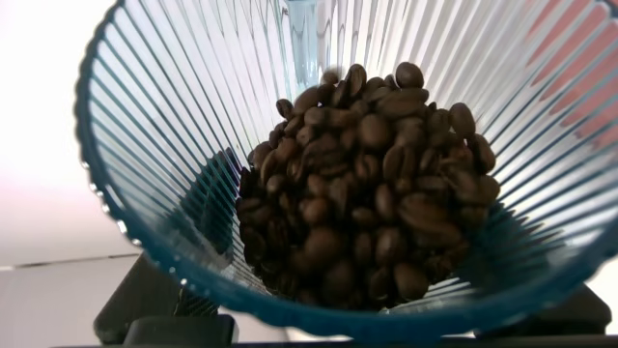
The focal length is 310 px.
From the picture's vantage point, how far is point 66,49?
0.260 meters

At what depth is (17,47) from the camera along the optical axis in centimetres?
25.9

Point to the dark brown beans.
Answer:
(367,193)

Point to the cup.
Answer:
[145,145]

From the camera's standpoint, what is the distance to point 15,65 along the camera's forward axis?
0.877 feet

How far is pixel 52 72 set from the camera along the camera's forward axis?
27.0 centimetres

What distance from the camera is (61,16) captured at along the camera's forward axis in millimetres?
245

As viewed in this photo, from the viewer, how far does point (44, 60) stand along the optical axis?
0.264 meters
